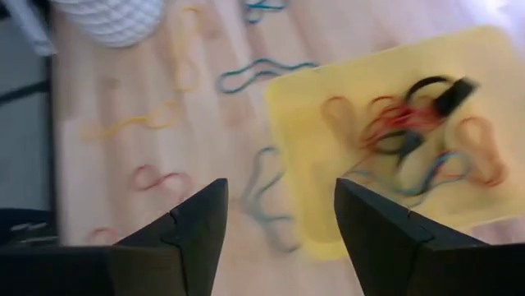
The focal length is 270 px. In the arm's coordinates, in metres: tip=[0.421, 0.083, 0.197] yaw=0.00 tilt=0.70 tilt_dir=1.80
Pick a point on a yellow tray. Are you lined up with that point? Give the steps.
Yellow tray: pixel (472, 53)
Going straight down, the gripper lands at: (304, 221)
Error right in the picture ≈ 0.219 m
Error up in the picture ≈ 0.202 m
Picture right, in the arm's axes = (cos(yaw), sin(yaw)) = (cos(0.00), sin(0.00)) = (1.000, 0.000)
Picture up, in the arm's axes = (-sin(yaw), cos(yaw)) = (0.000, 1.000)
Move = error right × picture right + error up × picture up = 0.219 × (1.000, 0.000) + 0.202 × (0.000, 1.000) = (0.219, 0.202) m
New position = tip + move = (0.421, 0.083) + (0.219, 0.202) = (0.640, 0.285) m
Distance to move = √(0.219² + 0.202²) = 0.298 m
Lined up (within 0.02 m)? 0.298 ≥ 0.02, so no
